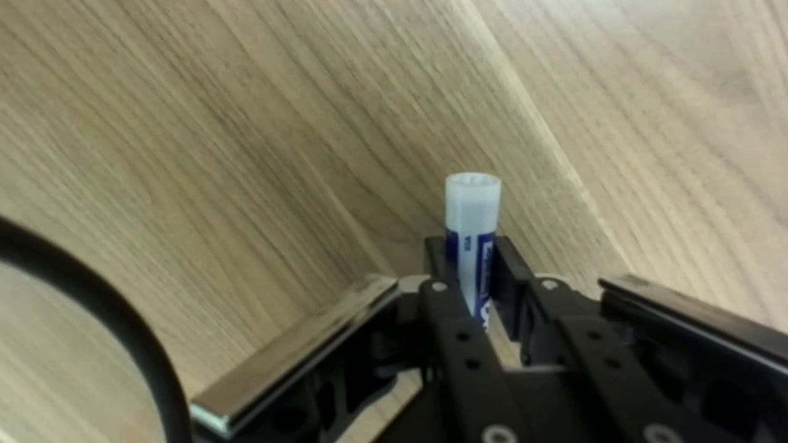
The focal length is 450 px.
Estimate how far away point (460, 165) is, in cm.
22.5
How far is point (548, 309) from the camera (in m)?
0.116
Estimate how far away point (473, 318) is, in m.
0.105
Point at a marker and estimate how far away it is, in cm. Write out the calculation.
Position in the image: (471, 186)
Edges: (445, 249), (493, 250)
Size in the image = sqrt((493 - 445)**2 + (250 - 249)**2) = 48 px
Real size ~ 1.7 cm
Depth = focal length * real size / size in the image = 450 * 1.7 / 48 = 15.9 cm
